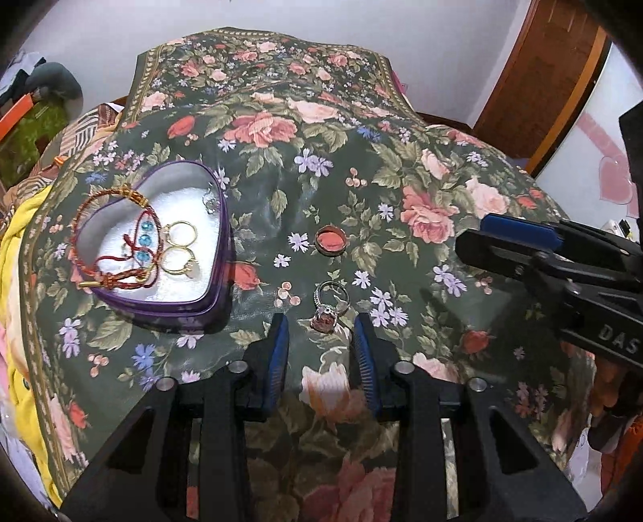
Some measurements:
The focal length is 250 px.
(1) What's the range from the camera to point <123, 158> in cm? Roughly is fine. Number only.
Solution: 16
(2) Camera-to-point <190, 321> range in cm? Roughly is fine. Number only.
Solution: 11
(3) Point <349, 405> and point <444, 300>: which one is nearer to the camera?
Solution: point <349, 405>
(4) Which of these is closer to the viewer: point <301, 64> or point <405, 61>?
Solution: point <301, 64>
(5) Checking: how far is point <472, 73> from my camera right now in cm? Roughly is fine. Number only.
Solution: 128
